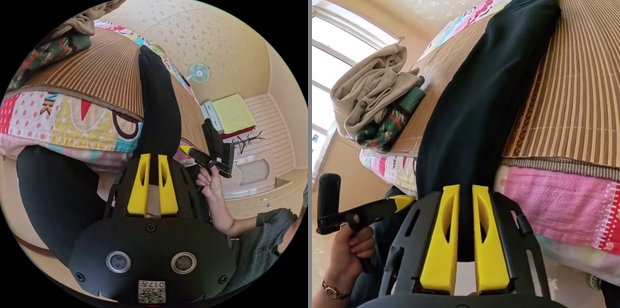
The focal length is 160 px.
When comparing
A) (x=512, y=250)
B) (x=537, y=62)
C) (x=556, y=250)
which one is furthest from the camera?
(x=537, y=62)

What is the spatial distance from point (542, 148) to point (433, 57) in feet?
2.942

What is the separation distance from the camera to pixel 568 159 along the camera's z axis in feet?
0.432

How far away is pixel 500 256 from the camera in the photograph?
6.1 cm

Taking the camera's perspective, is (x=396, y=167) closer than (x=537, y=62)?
No

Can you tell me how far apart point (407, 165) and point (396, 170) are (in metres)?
0.071

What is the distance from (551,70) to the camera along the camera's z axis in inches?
8.33

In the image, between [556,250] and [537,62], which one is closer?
[556,250]

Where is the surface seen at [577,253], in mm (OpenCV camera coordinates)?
(114, 91, 113)

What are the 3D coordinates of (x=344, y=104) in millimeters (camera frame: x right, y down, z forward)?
(-344, -165, 378)

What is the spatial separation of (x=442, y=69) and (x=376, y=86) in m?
0.240

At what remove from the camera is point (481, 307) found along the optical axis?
0.036m

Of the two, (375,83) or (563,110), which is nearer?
(563,110)

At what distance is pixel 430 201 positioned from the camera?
0.096 metres

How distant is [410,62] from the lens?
154.1 centimetres

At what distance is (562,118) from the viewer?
15.9 centimetres

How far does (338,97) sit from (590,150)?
574 millimetres

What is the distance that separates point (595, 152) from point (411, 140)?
38.2 cm

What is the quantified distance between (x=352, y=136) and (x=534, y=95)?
1.661 feet

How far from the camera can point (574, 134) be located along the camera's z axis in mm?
141

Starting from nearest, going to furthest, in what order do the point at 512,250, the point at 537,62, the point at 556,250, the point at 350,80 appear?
the point at 512,250 → the point at 556,250 → the point at 537,62 → the point at 350,80

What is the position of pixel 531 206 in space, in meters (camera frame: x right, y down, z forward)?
(0.069, 0.052, 0.150)

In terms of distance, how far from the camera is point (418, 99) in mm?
500
